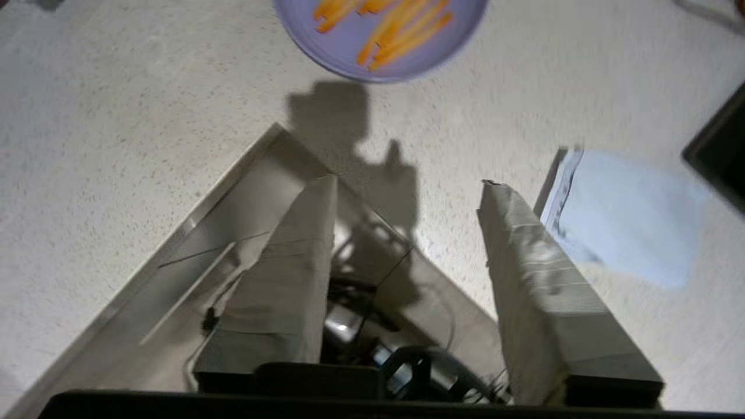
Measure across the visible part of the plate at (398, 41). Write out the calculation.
Real size ≈ 15.5 cm
Opposite edges: (293, 41), (466, 41)
Apparent size = 466 − 293 = 173 px
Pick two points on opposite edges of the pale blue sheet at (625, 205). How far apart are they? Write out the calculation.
Real size ≈ 11.1 cm
Opposite edges: (608, 268), (638, 161)
Apparent size = √((638 − 608)² + (268 − 161)²) = 111 px
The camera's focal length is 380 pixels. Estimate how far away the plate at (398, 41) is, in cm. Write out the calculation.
Distance from the camera = focal length × real size / apparent size = 380 × 15.5 / 173 = 34.0 cm
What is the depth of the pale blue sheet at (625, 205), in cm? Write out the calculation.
Distance from the camera = focal length × real size / apparent size = 380 × 11.1 / 111 = 38.0 cm
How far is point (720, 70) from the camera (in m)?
0.389
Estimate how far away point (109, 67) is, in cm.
32.8
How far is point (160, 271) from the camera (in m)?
0.342
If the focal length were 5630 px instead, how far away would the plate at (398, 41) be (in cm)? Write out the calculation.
Distance from the camera = focal length × real size / apparent size = 5630 × 15.5 / 173 = 504.4 cm
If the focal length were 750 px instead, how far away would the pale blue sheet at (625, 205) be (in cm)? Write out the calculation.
Distance from the camera = focal length × real size / apparent size = 750 × 11.1 / 111 = 75.0 cm
